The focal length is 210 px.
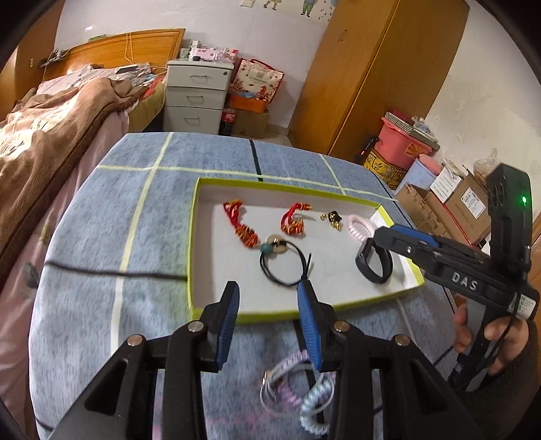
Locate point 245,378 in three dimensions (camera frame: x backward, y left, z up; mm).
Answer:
(-131, 17, -111)

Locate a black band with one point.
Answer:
[374,264]

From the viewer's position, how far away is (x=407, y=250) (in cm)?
14.1

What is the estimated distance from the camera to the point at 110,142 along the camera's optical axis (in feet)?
1.538

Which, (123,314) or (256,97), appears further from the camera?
(256,97)

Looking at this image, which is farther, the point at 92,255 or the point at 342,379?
the point at 92,255

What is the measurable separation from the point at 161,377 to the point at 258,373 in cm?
7.6

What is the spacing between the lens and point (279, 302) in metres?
0.181

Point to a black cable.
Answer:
(112,272)

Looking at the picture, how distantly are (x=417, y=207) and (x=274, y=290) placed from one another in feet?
2.402

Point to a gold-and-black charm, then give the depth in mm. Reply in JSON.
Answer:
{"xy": [333, 217], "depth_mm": 268}

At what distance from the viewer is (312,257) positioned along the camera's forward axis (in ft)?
0.744

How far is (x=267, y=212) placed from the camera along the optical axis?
25.4cm

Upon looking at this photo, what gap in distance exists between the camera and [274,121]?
1650 mm

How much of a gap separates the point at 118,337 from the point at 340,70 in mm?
1410

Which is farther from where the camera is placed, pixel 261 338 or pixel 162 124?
pixel 162 124

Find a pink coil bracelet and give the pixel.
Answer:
(358, 227)

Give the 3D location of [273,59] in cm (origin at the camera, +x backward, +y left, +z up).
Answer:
(-120.9, -4.8, 136.7)

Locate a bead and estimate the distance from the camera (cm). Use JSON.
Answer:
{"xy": [284, 261], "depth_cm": 21.3}

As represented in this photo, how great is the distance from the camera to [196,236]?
199 millimetres

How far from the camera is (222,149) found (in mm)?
328

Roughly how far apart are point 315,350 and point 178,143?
13.99 inches
